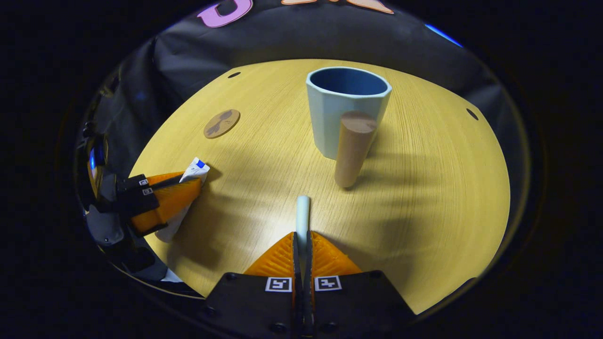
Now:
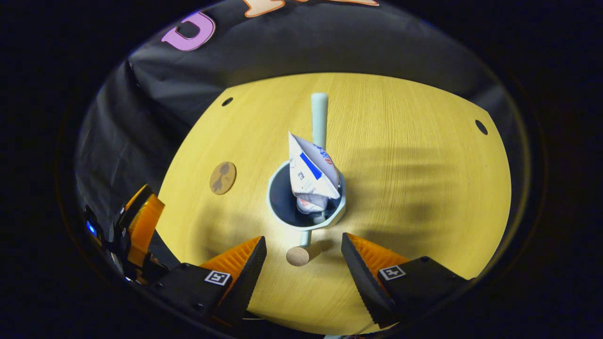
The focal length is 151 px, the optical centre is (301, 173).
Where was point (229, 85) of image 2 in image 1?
[236, 65]
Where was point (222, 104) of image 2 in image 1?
[228, 77]
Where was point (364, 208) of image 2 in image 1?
[385, 144]
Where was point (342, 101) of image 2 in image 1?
hidden
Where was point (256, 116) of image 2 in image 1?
[265, 81]
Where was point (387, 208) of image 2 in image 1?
[407, 147]
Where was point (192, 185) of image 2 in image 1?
[180, 139]
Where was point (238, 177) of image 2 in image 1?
[240, 121]
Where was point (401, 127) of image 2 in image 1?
[402, 97]
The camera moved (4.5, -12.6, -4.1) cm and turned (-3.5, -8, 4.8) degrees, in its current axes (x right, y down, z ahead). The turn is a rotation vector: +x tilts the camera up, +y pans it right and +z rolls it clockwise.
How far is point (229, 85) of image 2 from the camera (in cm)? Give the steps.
Same point in image 1: (236, 65)
Lens distortion: too large to triangulate
Depth by eye ≈ 46.0 cm
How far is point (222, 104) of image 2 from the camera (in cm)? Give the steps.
Same point in image 1: (228, 77)
Lens distortion: too large to triangulate
Depth by eye ≈ 48.4 cm
